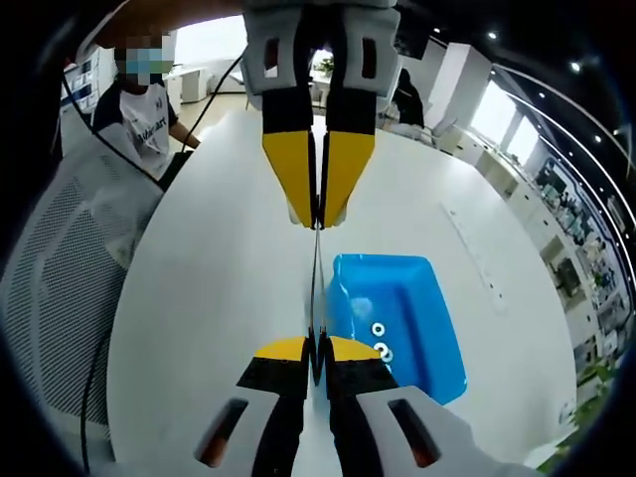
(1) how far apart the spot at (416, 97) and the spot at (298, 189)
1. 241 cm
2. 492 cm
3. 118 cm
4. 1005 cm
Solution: 1
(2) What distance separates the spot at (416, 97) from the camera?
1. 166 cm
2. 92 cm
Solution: 1
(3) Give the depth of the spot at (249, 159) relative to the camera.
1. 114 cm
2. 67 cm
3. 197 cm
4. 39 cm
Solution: 4
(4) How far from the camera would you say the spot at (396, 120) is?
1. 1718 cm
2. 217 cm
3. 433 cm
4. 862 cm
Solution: 2
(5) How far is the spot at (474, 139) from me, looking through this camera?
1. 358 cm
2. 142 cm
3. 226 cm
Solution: 3
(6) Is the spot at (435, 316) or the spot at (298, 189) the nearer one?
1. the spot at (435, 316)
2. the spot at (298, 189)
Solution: 2
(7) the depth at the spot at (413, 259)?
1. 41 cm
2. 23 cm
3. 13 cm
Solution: 2
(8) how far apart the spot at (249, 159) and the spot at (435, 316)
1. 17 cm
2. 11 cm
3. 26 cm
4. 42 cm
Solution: 4
